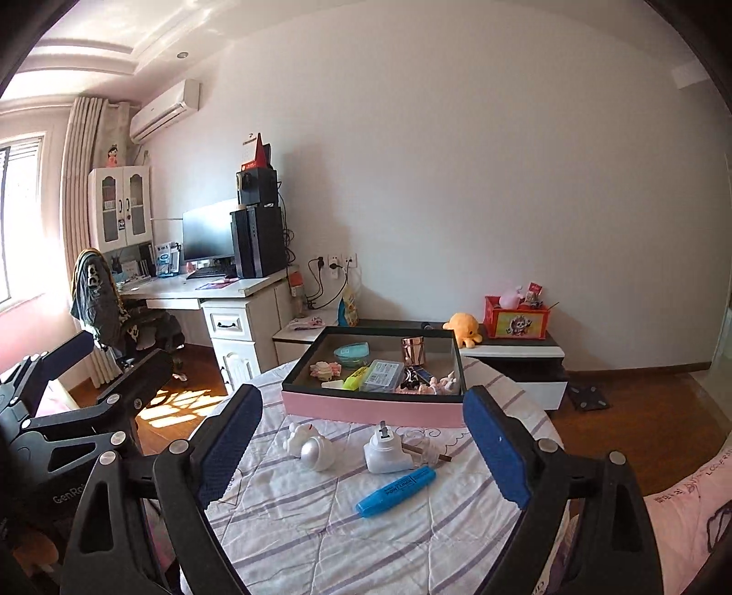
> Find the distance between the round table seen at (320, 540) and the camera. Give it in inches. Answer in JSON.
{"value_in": 8.7}
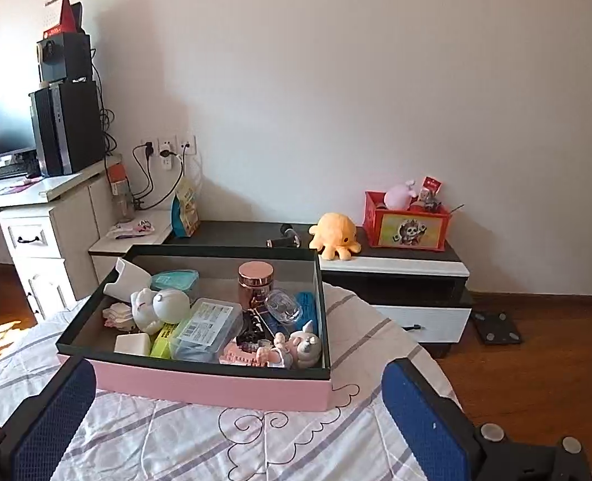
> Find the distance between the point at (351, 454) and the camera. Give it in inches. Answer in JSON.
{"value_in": 10.2}
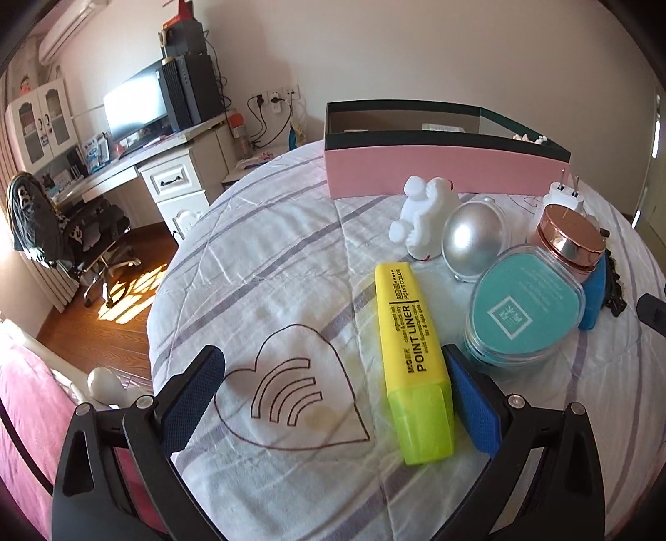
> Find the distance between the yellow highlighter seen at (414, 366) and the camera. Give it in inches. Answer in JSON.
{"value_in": 3.5}
